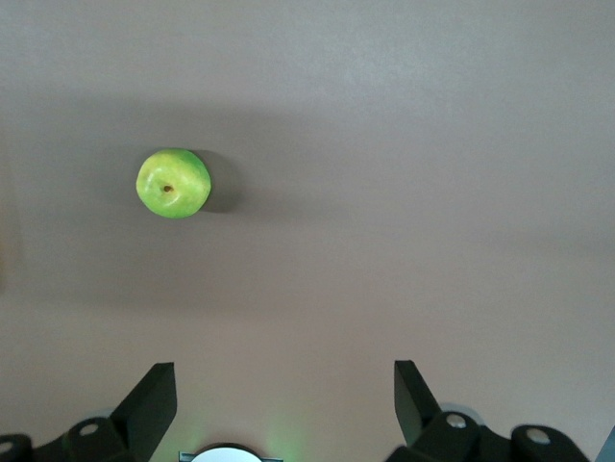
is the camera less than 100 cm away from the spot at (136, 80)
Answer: Yes
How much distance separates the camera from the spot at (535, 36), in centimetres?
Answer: 42.7 cm
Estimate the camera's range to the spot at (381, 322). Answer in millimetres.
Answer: 567 mm
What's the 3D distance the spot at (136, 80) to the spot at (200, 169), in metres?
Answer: 0.131 m
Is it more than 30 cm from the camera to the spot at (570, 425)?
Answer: Yes
